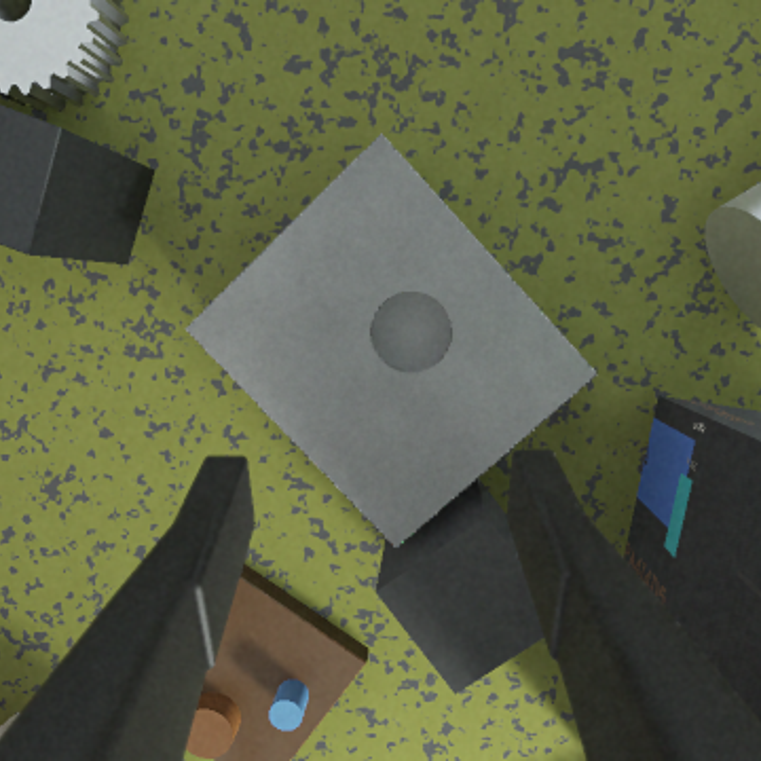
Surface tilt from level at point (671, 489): 90°
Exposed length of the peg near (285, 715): 1.2 centimetres
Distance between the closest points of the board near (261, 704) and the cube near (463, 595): 3.3 centimetres
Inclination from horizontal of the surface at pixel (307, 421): 0°
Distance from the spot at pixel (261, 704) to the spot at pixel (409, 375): 14.5 centimetres
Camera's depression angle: 80°
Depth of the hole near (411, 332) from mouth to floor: 0.7 centimetres
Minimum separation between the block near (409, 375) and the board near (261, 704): 5.3 centimetres
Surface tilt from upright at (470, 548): 90°
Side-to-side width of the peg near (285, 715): 1.2 centimetres
